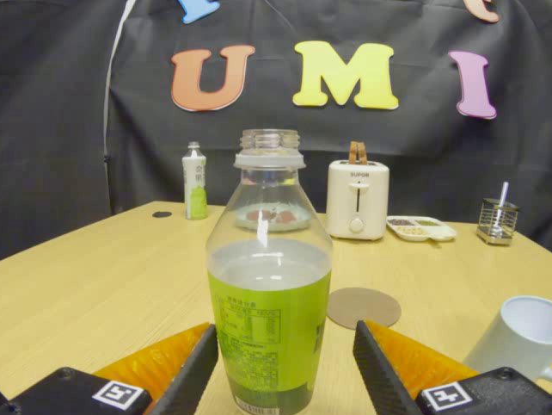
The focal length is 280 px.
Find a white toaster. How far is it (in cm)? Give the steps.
Pixel: (358, 199)
Edges: (326, 196), (387, 199)
Size in pixels = √((387 - 326)² + (199 - 196)²) = 61 px
Real size ≈ 11.9 cm
Distance = focal length · real size / size in pixels = 280 · 11.9 / 61 = 54.6 cm
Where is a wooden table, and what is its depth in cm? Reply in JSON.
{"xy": [95, 290], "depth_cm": 28.5}
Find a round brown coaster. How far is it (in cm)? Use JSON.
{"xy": [364, 306], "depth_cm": 29.2}
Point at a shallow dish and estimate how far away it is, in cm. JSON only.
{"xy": [420, 227], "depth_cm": 58.6}
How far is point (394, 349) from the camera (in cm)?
10.7
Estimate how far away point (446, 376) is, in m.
0.08
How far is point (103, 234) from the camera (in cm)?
51.7
